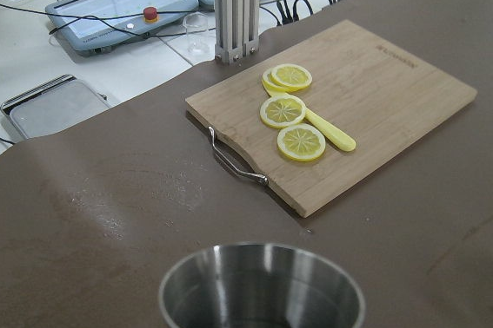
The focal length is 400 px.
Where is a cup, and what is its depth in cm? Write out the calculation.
Position in the image: (194, 23)
Opposite edges: (186, 34), (207, 32)
Size in the image = √((207 - 186)² + (34 - 32)²) = 21 px
Actual size ≈ 4.5 cm
Depth = focal length · actual size / size in the image = 400 · 4.5 / 21 = 85.7 cm
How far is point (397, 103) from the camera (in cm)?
54.1
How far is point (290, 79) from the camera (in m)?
0.564
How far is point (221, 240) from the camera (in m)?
0.436
